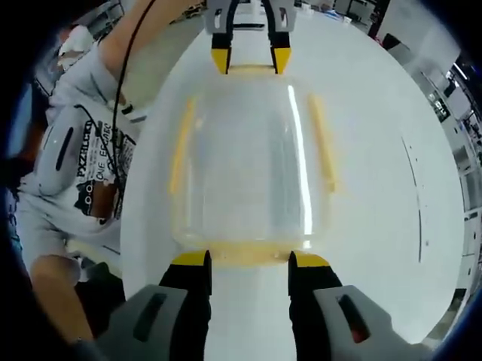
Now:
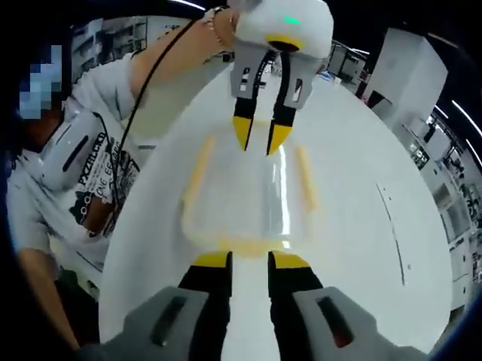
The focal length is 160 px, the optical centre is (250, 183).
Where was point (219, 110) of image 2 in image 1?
[210, 61]
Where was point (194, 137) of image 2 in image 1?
[184, 96]
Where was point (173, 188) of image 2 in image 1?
[167, 158]
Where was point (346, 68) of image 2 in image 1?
[354, 8]
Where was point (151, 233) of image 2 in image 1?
[152, 211]
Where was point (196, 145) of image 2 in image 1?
[187, 105]
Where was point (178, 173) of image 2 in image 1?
[170, 140]
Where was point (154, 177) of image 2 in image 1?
[148, 150]
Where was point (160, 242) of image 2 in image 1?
[162, 219]
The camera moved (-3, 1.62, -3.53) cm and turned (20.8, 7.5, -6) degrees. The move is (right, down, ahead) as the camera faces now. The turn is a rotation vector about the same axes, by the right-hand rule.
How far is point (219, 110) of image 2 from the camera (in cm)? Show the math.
Match in image 1: (210, 61)
Lens distortion: too large to triangulate
Estimated depth ≈ 41.5 cm
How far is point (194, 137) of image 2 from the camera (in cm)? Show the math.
Match in image 1: (184, 96)
Lens distortion: too large to triangulate
Estimated depth ≈ 32.6 cm
